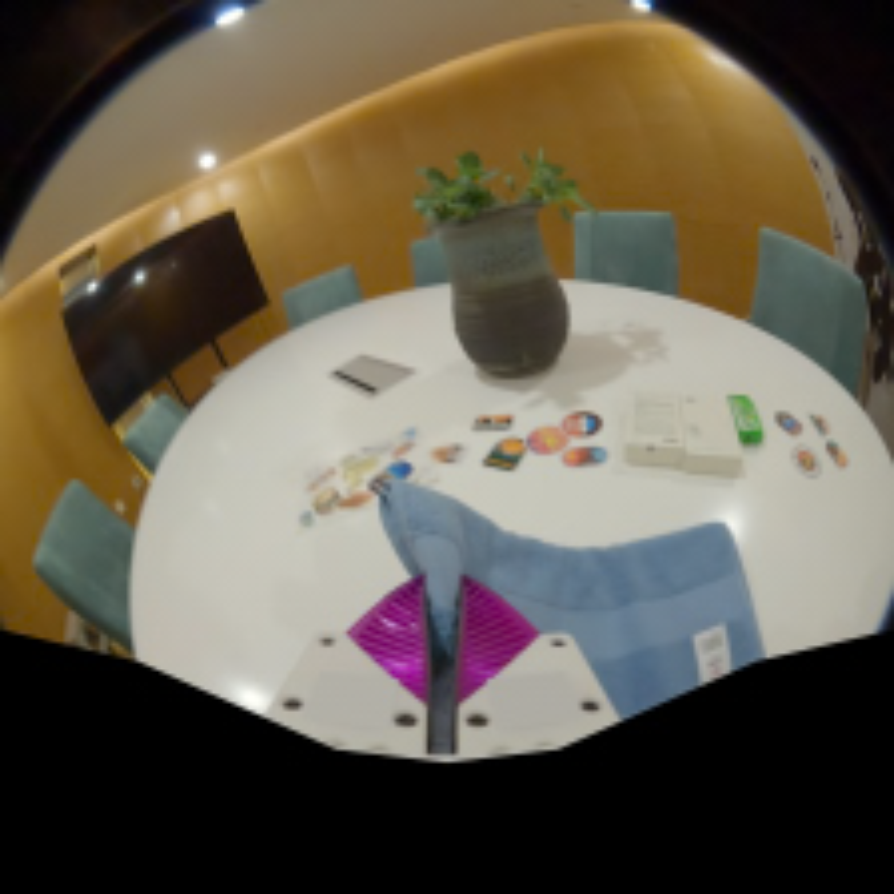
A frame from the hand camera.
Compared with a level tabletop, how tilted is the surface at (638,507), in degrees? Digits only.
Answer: 0
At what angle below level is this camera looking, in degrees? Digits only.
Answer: 35
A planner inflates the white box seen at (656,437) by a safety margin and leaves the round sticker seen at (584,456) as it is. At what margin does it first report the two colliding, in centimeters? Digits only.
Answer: 3.0
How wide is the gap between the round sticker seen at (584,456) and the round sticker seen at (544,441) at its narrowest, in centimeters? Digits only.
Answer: 1.7
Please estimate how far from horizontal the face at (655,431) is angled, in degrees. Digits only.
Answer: 1
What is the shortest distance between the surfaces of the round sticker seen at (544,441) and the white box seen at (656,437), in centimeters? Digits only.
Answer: 8.5
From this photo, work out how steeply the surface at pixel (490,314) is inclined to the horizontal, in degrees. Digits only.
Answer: 78
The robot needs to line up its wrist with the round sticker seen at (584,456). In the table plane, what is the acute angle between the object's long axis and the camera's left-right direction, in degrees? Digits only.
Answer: 8
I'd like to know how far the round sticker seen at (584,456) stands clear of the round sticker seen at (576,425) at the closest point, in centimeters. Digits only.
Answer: 3.4
